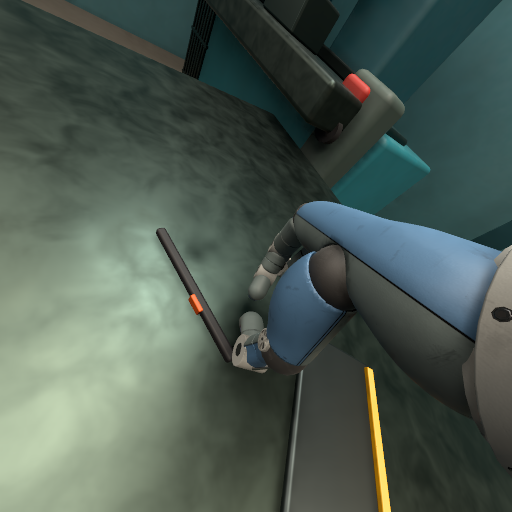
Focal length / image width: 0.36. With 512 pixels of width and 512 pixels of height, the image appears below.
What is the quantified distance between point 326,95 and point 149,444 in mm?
847

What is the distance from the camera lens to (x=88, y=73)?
0.414 m

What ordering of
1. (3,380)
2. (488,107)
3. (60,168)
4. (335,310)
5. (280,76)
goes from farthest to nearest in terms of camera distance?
(488,107), (280,76), (60,168), (3,380), (335,310)

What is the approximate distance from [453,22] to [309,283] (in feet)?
4.968

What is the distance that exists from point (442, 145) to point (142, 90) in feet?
10.429

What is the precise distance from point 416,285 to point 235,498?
0.827 ft

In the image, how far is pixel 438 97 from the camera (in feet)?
7.700

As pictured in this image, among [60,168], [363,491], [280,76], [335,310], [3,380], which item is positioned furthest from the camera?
[280,76]

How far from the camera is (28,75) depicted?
0.334m

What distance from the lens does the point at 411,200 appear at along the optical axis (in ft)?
8.695

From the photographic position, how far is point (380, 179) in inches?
42.82

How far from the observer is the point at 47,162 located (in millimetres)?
271

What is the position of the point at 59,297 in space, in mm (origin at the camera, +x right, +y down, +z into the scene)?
(-192, 41, 202)

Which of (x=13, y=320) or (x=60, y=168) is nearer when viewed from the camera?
(x=13, y=320)

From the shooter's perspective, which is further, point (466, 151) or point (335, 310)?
point (466, 151)

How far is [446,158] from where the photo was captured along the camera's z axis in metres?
2.360

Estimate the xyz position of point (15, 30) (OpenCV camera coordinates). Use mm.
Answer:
(-436, -409, 375)

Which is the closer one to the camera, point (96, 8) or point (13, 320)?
point (13, 320)

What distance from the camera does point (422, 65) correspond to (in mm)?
1014

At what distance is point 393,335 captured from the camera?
0.251ft

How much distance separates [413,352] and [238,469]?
227mm

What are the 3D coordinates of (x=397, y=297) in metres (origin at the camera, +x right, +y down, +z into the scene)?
(0.051, 0.015, 0.075)

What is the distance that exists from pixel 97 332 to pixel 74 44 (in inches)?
24.64
